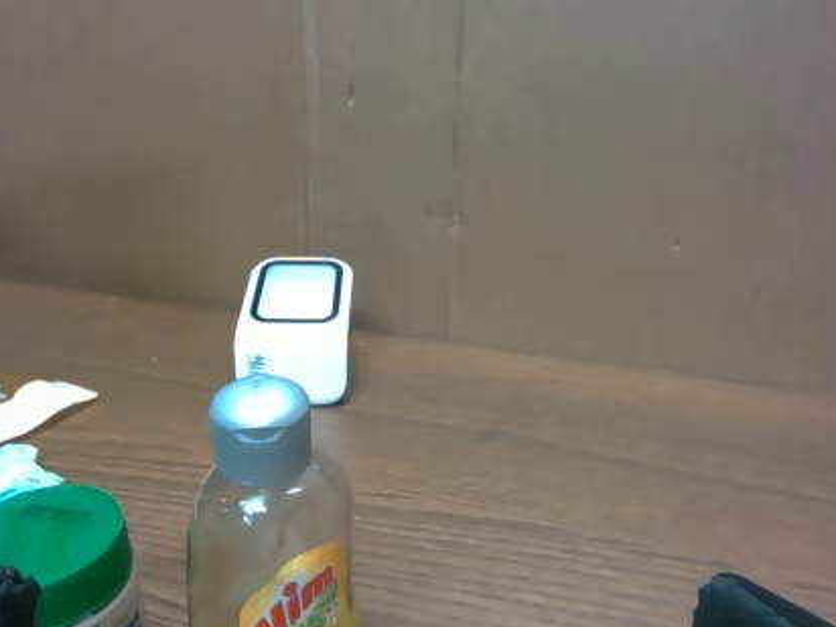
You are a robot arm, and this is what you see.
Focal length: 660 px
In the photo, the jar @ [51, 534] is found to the left of the gripper.
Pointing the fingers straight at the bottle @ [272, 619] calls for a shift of 3.6 centimeters to the left and 9.3 centimeters down.
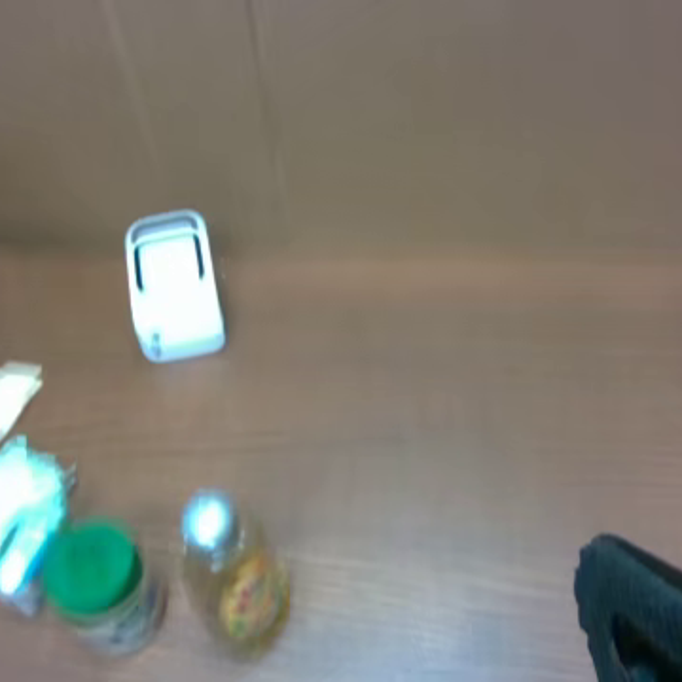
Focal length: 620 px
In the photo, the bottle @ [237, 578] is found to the left of the gripper.
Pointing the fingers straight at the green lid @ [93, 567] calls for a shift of 13.3 centimeters to the left and 24.8 centimeters down.
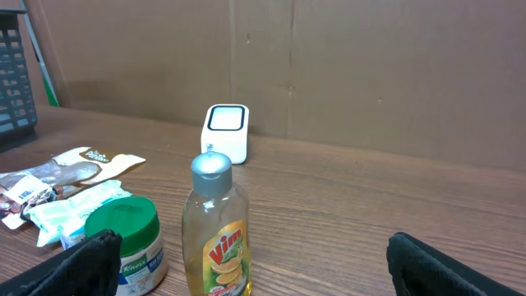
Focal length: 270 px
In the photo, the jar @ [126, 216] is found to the left of the gripper.
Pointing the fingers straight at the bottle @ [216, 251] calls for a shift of 3.6 centimeters to the left and 9.3 centimeters down.
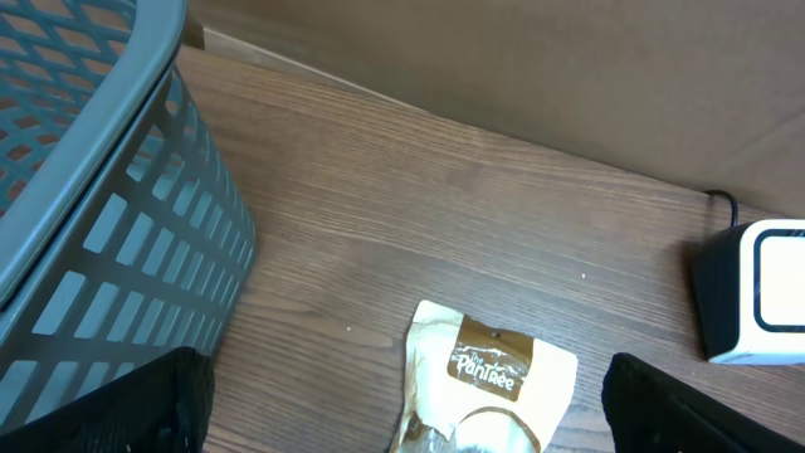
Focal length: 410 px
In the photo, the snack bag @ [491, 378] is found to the right of the gripper.
